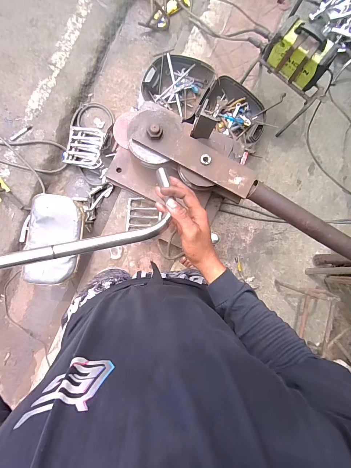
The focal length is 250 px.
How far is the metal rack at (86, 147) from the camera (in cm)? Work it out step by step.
Endpoints: (86, 127), (82, 168)
Real size ≈ 25.8 cm
Apparent size = √((86 − 82)² + (168 − 127)²) = 41 px
Distance from the camera = focal length × real size ÷ apparent size = 250 × 25.8 ÷ 41 = 157.3 cm
